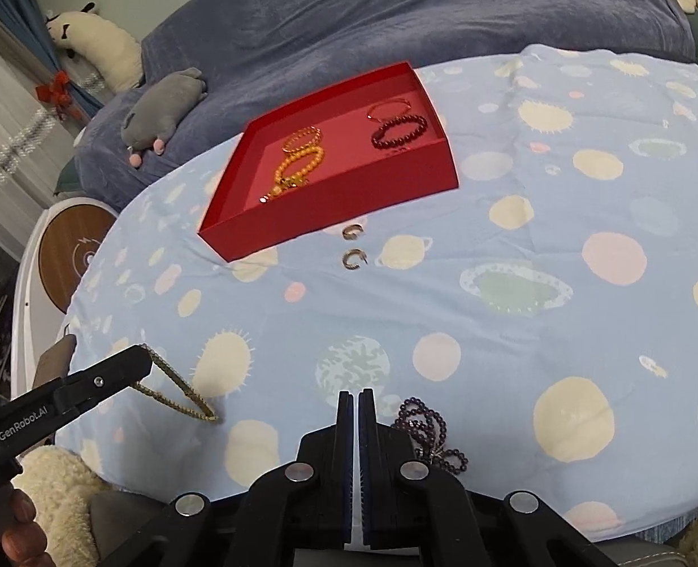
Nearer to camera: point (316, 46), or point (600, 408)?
Point (600, 408)

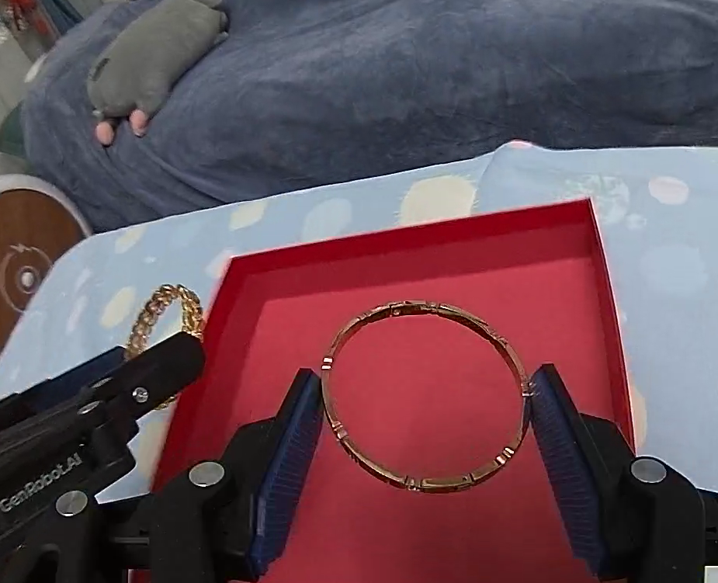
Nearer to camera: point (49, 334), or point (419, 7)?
Point (49, 334)

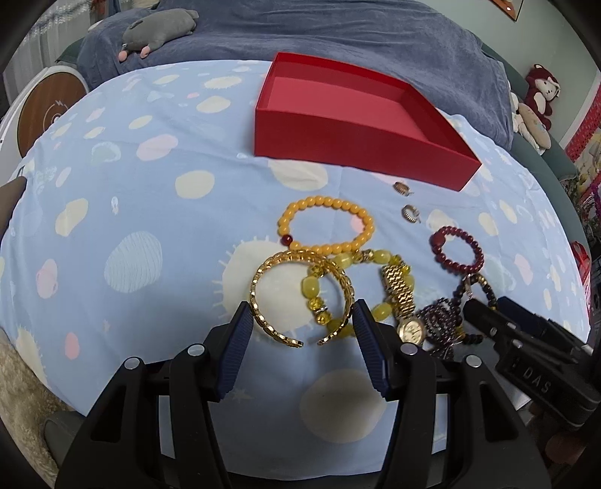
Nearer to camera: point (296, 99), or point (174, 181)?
Point (174, 181)

